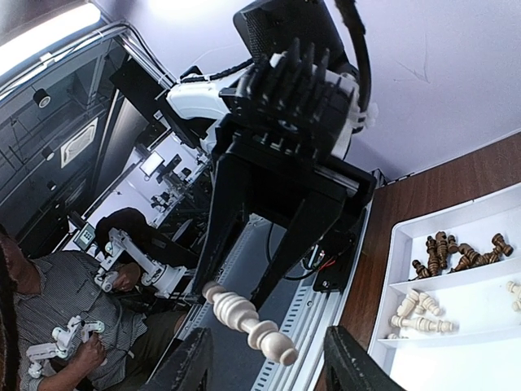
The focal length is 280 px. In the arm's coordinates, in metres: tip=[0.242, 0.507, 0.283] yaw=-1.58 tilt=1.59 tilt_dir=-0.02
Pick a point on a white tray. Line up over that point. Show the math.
White tray: at (475, 358)
Spot straight below the gripper: (279, 348)
Error right in the picture ≈ 0.069 m
Error up in the picture ≈ 0.053 m (as if seen from straight overhead; perspective puts the point's pixel below the landing spot)
Picture right, in the arm's axes = (cos(yaw), sin(yaw)) = (cos(-1.58), sin(-1.58)) = (-0.009, -1.000)
Picture up, in the arm's axes = (-sin(yaw), cos(yaw)) = (1.000, -0.009)
Move = error right · picture right + error up · picture up = 0.069 · (-0.009, -1.000) + 0.053 · (1.000, -0.009) = (0.052, -0.069) m
Goal = tip + move = (0.242, 0.507) + (0.052, -0.069) = (0.294, 0.438) m
Distance to move = √(0.052² + (-0.069)²) = 0.086 m
Lined up to begin with (within 0.02 m)? 0.086 ≥ 0.02, so no
